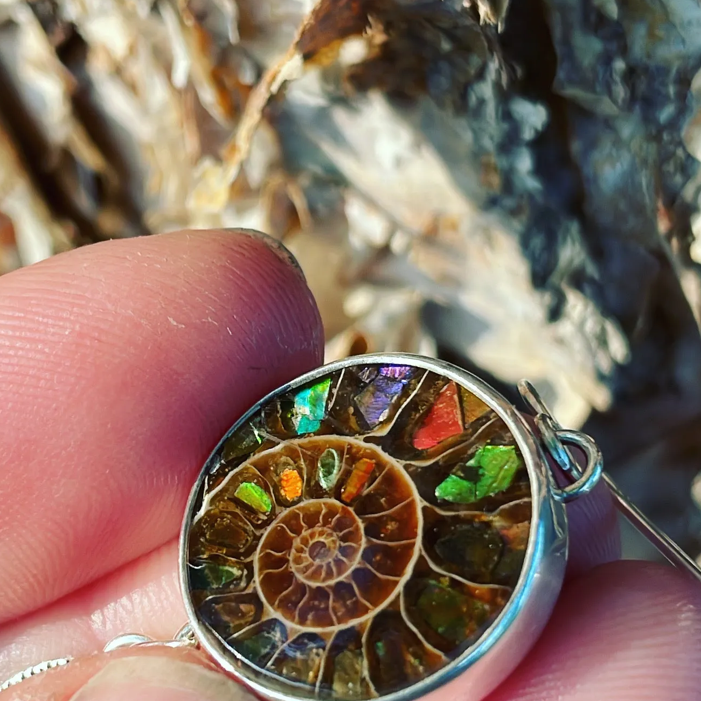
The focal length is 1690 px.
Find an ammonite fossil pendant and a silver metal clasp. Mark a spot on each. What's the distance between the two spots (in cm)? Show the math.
Ammonite fossil pendant: at (382, 541), depth ≈ 7.8 cm
Silver metal clasp: at (627, 509), depth ≈ 8.6 cm
Offset across the image ≈ 1.3 cm
Depth offset = 8.6 − 7.8 = 0.8 cm
Total distance = √(offset across the image² + depth offset²) = √(1.3² + 0.8²) = 1.5 cm
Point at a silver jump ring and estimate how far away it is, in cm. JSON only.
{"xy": [584, 470], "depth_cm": 8.2}
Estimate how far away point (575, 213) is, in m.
0.096
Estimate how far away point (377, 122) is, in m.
0.097
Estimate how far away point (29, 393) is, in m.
0.084
